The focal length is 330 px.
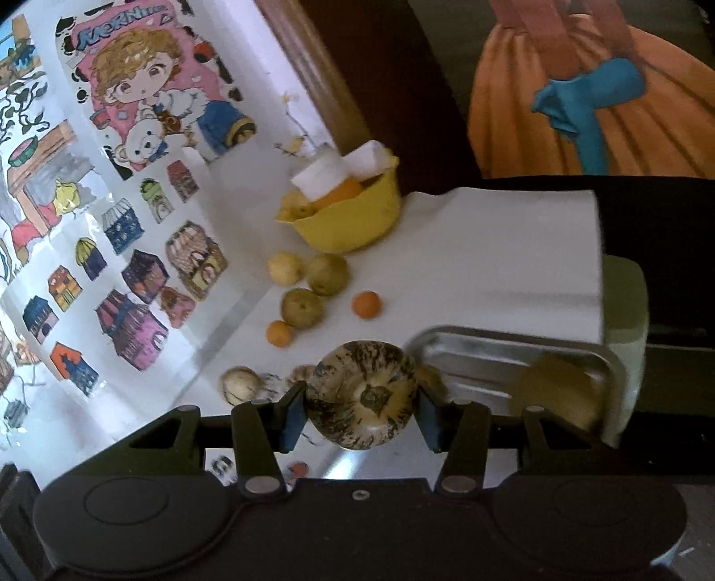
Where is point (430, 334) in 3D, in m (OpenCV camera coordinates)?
(0.066, 0.025, 0.317)

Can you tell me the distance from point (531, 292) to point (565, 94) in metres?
0.471

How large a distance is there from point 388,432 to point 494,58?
2.235 feet

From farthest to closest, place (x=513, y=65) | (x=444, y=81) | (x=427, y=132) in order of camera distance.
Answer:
(x=427, y=132), (x=444, y=81), (x=513, y=65)

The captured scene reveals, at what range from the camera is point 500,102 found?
1.780 ft

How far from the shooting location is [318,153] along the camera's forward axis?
450 mm

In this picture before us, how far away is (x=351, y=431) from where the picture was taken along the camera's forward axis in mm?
123

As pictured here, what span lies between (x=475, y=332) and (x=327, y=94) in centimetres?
46.3

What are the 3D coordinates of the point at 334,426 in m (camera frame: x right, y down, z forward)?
(-0.011, 0.046, 0.124)

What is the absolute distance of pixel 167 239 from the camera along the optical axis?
40.7cm

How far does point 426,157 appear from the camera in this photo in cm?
68.8

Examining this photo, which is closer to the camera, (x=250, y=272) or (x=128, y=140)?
(x=128, y=140)

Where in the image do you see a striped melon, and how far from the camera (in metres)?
[363,396], 0.123 metres

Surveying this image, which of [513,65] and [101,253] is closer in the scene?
[101,253]

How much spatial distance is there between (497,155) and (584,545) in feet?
2.507

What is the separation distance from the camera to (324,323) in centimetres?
42.4

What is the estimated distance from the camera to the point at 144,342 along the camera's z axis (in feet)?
1.270

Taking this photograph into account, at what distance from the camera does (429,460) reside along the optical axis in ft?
0.775
